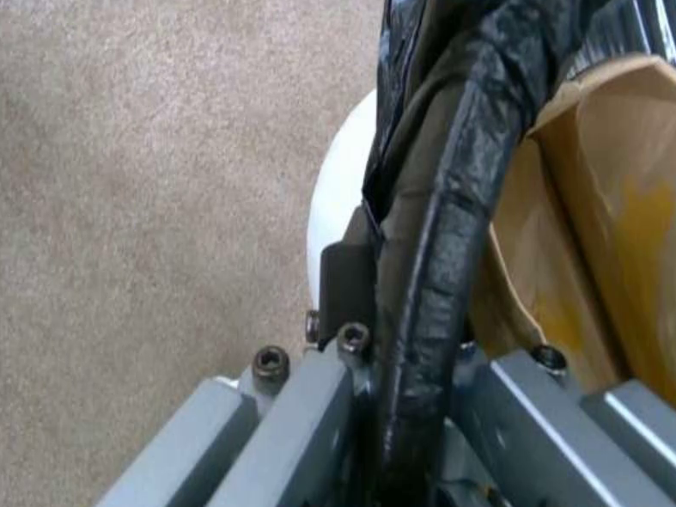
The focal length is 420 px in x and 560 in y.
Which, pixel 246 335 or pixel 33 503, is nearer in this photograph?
pixel 33 503

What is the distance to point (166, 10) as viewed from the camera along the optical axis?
0.511 meters

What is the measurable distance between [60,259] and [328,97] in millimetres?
347

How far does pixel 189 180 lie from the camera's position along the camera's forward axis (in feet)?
1.530

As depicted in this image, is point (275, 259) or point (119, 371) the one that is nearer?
point (119, 371)

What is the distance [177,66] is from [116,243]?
18.0 centimetres

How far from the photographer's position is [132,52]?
0.481 metres

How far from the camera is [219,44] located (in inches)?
20.74

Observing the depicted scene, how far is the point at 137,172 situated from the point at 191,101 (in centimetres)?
9.3

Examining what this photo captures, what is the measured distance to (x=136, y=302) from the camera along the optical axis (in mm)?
415

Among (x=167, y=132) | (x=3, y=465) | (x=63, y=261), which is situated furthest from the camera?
(x=167, y=132)

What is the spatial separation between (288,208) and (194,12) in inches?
8.91

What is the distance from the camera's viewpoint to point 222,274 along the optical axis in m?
0.454

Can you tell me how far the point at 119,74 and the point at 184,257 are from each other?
0.178m

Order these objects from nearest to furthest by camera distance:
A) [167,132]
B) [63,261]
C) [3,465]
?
[3,465], [63,261], [167,132]

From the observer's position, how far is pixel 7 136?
1.344 feet

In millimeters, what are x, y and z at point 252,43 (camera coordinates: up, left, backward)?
(209, 112, -547)

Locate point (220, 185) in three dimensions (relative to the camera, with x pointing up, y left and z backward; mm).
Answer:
(59, 134, -479)

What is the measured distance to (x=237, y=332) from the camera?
1.461 feet

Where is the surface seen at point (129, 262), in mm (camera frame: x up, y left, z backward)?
(-6, 209, -422)

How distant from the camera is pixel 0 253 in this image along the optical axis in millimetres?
383

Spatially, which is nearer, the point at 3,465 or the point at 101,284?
the point at 3,465
